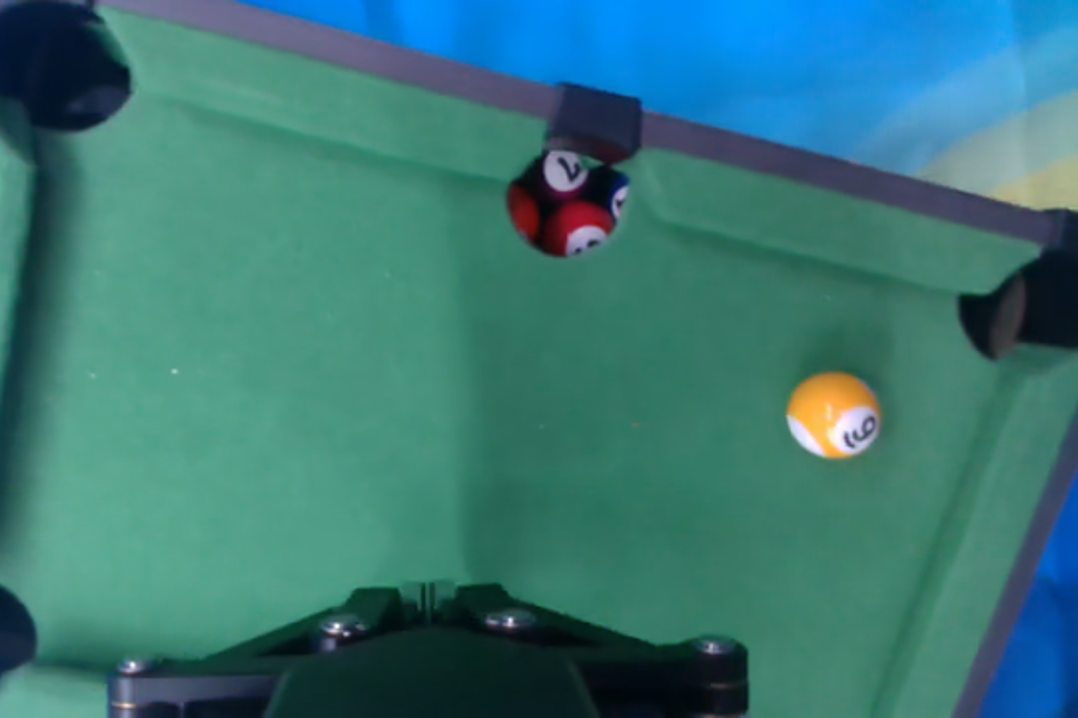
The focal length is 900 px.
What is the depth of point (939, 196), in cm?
25.7
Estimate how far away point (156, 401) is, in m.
0.27
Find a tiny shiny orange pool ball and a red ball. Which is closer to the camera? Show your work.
Tiny shiny orange pool ball: at (831, 411), depth ≈ 26.1 cm
Red ball: at (579, 226), depth ≈ 29.2 cm
Comparison: 26.1 < 29.2
Answer: tiny shiny orange pool ball
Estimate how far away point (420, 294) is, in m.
0.27
